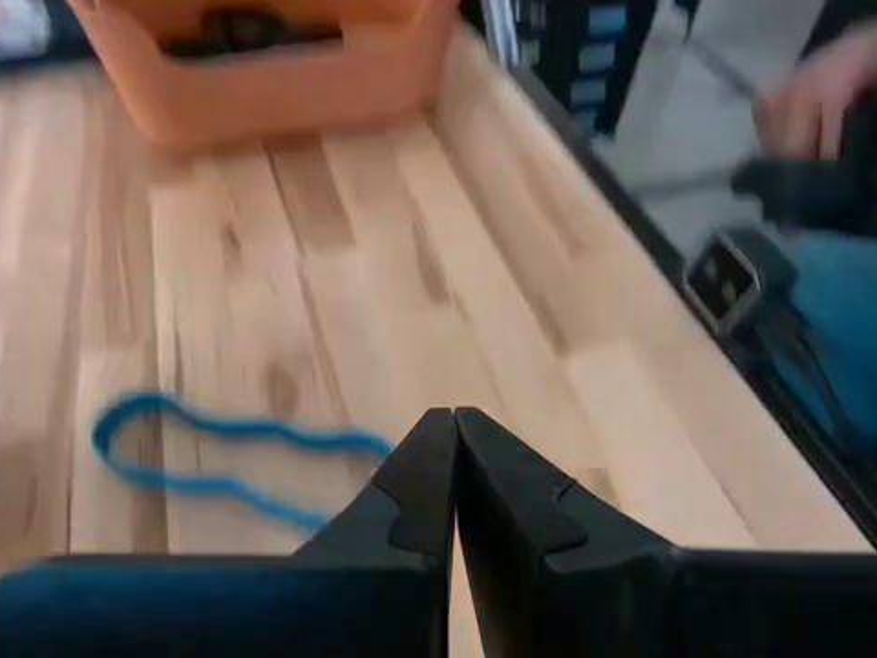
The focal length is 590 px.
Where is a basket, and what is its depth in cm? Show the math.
Location: (300, 88)
Endpoints: (108, 74), (439, 74)
Apparent size = 439 - 108 = 331 px
Real size ≈ 23.3 cm
Depth = focal length × real size / apparent size = 590 × 23.3 / 331 = 41.5 cm
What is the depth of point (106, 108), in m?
0.495
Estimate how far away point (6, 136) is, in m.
0.472
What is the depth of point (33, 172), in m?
0.442
